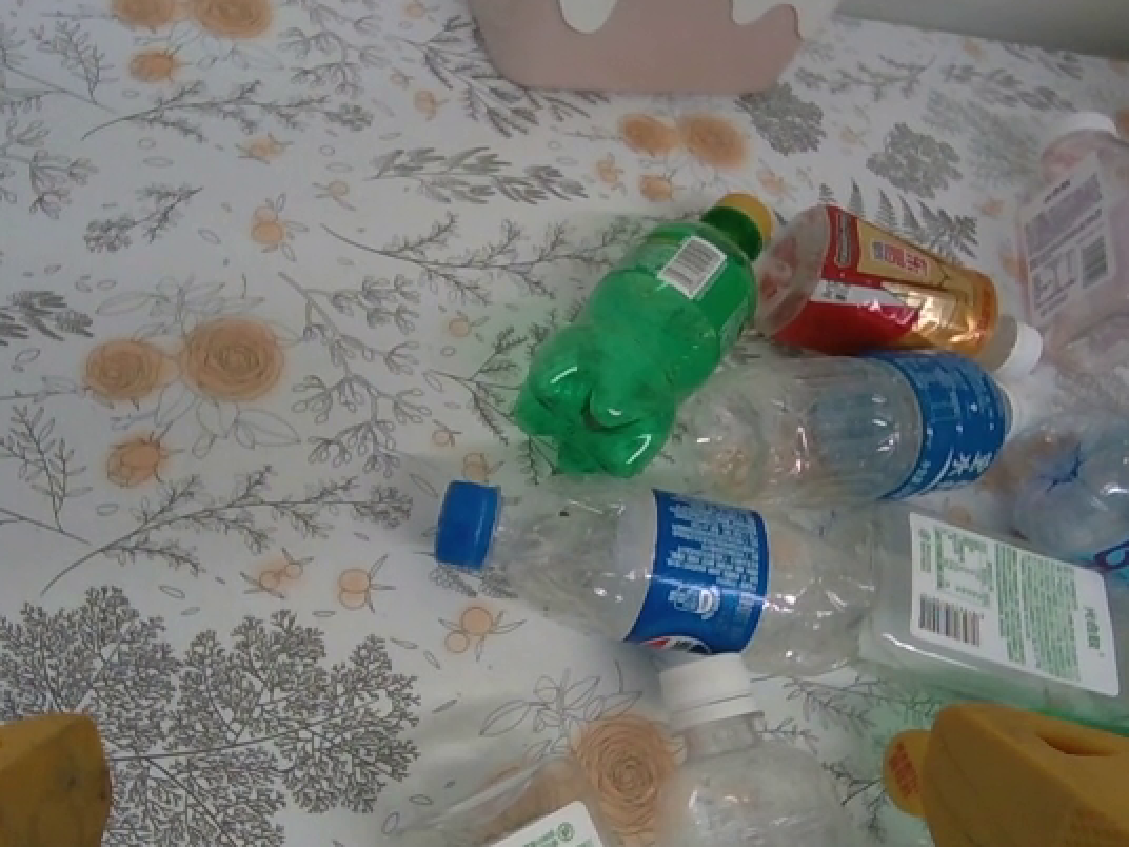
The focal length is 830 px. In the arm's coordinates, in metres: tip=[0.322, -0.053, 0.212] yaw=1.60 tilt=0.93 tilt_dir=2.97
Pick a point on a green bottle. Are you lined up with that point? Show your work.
Green bottle: pixel (611, 378)
Going straight down, the gripper lands at: (360, 823)
Gap right in the picture ~ 0.078 m
Gap up in the picture ~ 0.148 m
Picture right, in the arm's axes = (cos(yaw), sin(yaw)) = (cos(1.60), sin(1.60)) = (-0.029, 1.000)
Picture up, in the arm's axes = (-sin(yaw), cos(yaw)) = (-1.000, -0.029)
Move = gap right * picture right + gap up * picture up = 0.078 * (-0.029, 1.000) + 0.148 * (-1.000, -0.029) = (-0.150, 0.074) m
New position = tip + move = (0.322, -0.053) + (-0.150, 0.074) = (0.172, 0.021) m
Distance to move = sqrt((-0.150)**2 + 0.074**2) = 0.167 m
Lined up (within 0.02 m)? 0.167 >= 0.02, so no
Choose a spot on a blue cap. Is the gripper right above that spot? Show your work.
Blue cap: pixel (470, 506)
Going straight down, the gripper lands at: (360, 823)
Gap right in the picture ~ 0.029 m
Gap up in the picture ~ 0.100 m
Picture right, in the arm's axes = (cos(yaw), sin(yaw)) = (cos(1.60), sin(1.60)) = (-0.029, 1.000)
Picture up, in the arm's axes = (-sin(yaw), cos(yaw)) = (-1.000, -0.029)
Move = gap right * picture right + gap up * picture up = 0.029 * (-0.029, 1.000) + 0.100 * (-1.000, -0.029) = (-0.101, 0.026) m
New position = tip + move = (0.322, -0.053) + (-0.101, 0.026) = (0.221, -0.027) m
Distance to move = sqrt((-0.101)**2 + 0.026**2) = 0.104 m
Lined up (within 0.02 m)? 0.104 >= 0.02, so no
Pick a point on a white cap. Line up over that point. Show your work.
White cap: pixel (704, 690)
Going straight down, the gripper lands at: (360, 823)
Gap right in the picture ~ 0.109 m
Gap up in the picture ~ 0.040 m
Picture right, in the arm's axes = (cos(yaw), sin(yaw)) = (cos(1.60), sin(1.60)) = (-0.029, 1.000)
Picture up, in the arm's axes = (-sin(yaw), cos(yaw)) = (-1.000, -0.029)
Move = gap right * picture right + gap up * picture up = 0.109 * (-0.029, 1.000) + 0.040 * (-1.000, -0.029) = (-0.043, 0.108) m
New position = tip + move = (0.322, -0.053) + (-0.043, 0.108) = (0.279, 0.055) m
Distance to move = sqrt((-0.043)**2 + 0.108**2) = 0.116 m
Lined up before moving (within 0.02 m)? 0.116 >= 0.02, so no
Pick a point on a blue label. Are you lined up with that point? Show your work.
Blue label: pixel (708, 574)
Going straight down, the gripper lands at: (360, 823)
Gap right in the picture ~ 0.109 m
Gap up in the picture ~ 0.076 m
Picture right, in the arm's axes = (cos(yaw), sin(yaw)) = (cos(1.60), sin(1.60)) = (-0.029, 1.000)
Picture up, in the arm's axes = (-sin(yaw), cos(yaw)) = (-1.000, -0.029)
Move = gap right * picture right + gap up * picture up = 0.109 * (-0.029, 1.000) + 0.076 * (-1.000, -0.029) = (-0.079, 0.107) m
New position = tip + move = (0.322, -0.053) + (-0.079, 0.107) = (0.243, 0.054) m
Distance to move = sqrt((-0.079)**2 + 0.107**2) = 0.133 m
Lined up (within 0.02 m)? 0.133 >= 0.02, so no
